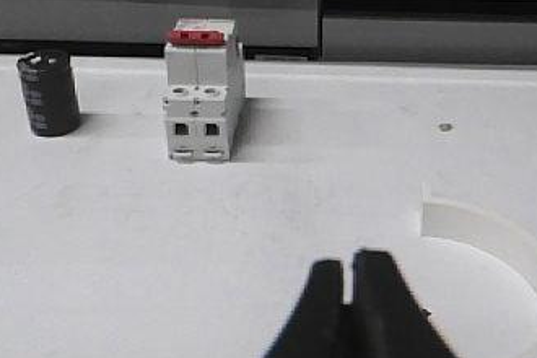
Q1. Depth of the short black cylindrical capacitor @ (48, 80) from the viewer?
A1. About 47.3 cm

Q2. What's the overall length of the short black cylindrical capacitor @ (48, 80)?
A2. About 5.1 cm

